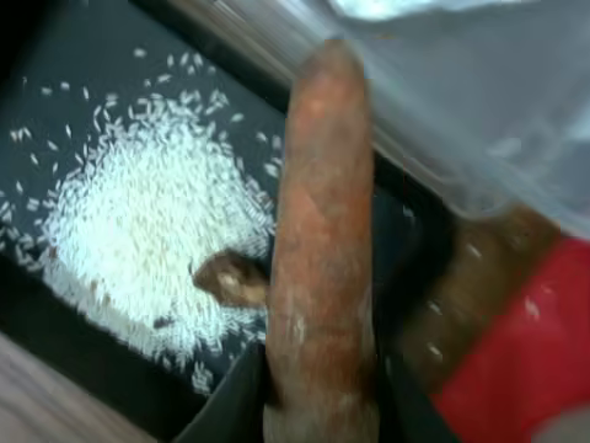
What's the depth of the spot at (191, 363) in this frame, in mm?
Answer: 246 millimeters.
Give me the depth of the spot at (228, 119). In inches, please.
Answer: Maybe 9.0 inches.
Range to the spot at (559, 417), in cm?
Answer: Depth: 22.8 centimeters.
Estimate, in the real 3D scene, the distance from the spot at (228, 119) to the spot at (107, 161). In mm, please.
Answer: Roughly 75 millimeters in a straight line.
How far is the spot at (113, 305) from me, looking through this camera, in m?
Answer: The camera is 0.245 meters from the spot at (113, 305).
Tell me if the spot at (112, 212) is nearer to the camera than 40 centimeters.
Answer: Yes
